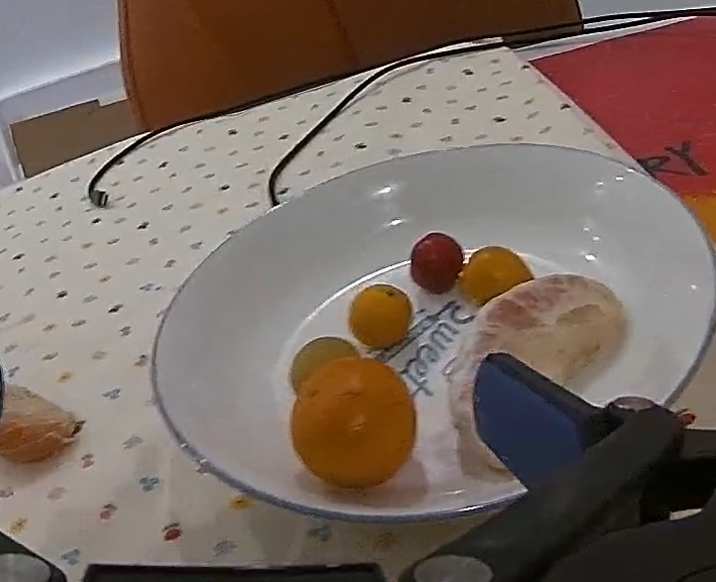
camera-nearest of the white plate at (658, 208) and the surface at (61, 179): the white plate at (658, 208)
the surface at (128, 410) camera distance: 29.4cm
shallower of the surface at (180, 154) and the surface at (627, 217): the surface at (627, 217)
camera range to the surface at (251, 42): 63.6cm
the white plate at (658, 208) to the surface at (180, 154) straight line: 34.4cm
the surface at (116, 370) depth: 31.8cm
